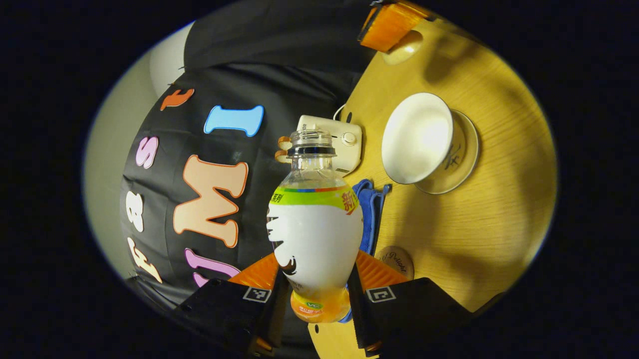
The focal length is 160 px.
Identify the one closer to the camera: the spot at pixel column 319, row 301 or the spot at pixel column 185, row 188. Answer: spot at pixel column 319, row 301
The spot at pixel column 339, row 212 and the spot at pixel column 288, row 107: which one is nearer to the camera? Answer: spot at pixel column 339, row 212
Estimate the distance from the camera to the spot at pixel column 233, row 137. In centimetres, please. Round it. Answer: 64
How far are the spot at pixel column 331, row 225 and the spot at pixel column 185, row 188 from each other? In centimetres, please. Round it. Answer: 76
From this vantage point, how far off is the spot at pixel column 331, row 225? In centimetres, please. Round it. Answer: 7
The spot at pixel column 339, row 212 and the spot at pixel column 288, row 107: distance? In centimetres, please. Round it. Answer: 77
In three-dimensional space, how far apart are the spot at pixel column 319, row 301 and the spot at pixel column 233, row 137? In centimetres, please. Round it. Answer: 76
